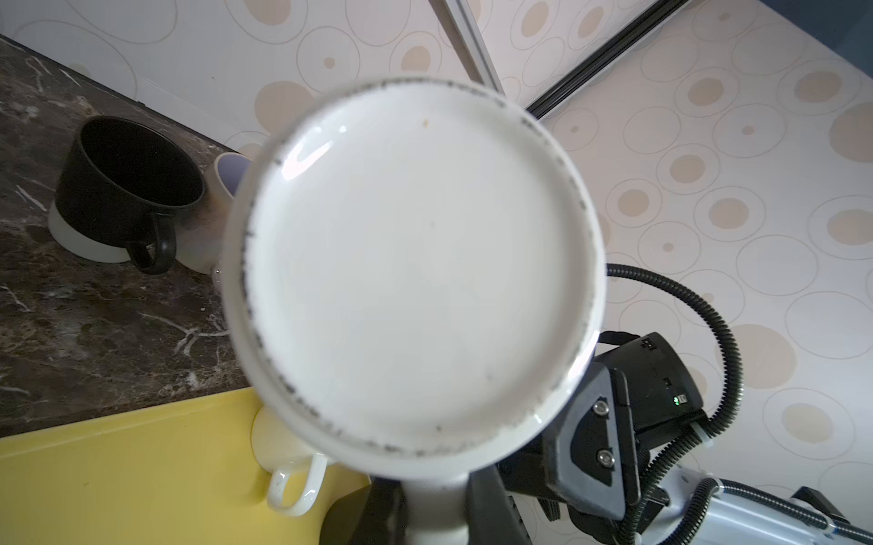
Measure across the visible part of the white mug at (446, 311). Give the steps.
Physical span ≈ 7.2 cm
Edge pixels: (248, 170), (568, 399)
Span in pixels = √((568 − 248)² + (399 − 170)²) = 393 px
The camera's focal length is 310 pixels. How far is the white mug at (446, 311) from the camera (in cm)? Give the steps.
Distance from the camera = focal length × physical span ÷ span in pixels = 310 × 7.2 ÷ 393 = 5.7 cm
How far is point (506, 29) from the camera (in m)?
0.585
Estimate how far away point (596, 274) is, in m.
0.060
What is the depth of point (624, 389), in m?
0.176
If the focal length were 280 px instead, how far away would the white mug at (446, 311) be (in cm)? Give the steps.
Distance from the camera = focal length × physical span ÷ span in pixels = 280 × 7.2 ÷ 393 = 5.1 cm
